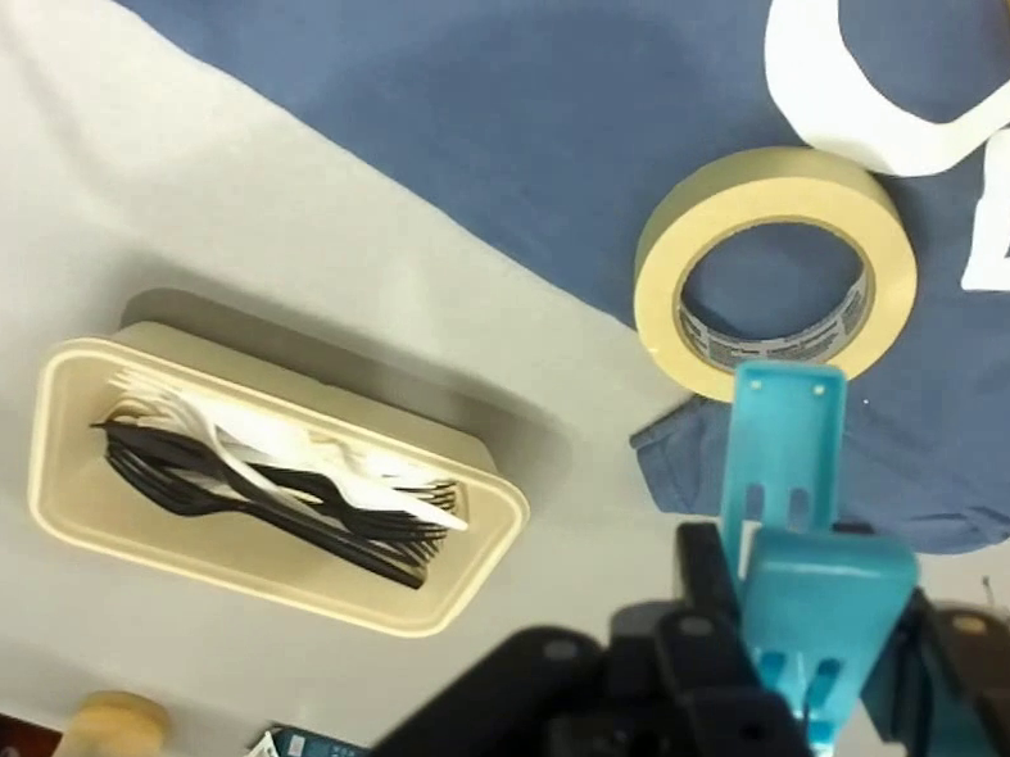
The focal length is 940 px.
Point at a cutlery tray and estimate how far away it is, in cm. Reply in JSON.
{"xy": [279, 563], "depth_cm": 52.5}
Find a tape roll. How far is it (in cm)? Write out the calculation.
Pixel: (659, 275)
Opposite edges: (635, 294), (910, 245)
Apparent span = sqrt((910 - 635)**2 + (294 - 245)**2) = 279 px
Physical span ~ 11.0 cm
Depth = focal length * physical span / apparent span = 940 * 11.0 / 279 = 37.1 cm
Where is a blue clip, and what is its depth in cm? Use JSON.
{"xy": [828, 592], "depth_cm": 13.9}
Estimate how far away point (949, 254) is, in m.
0.40
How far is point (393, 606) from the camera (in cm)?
54.7
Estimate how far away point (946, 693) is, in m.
0.11
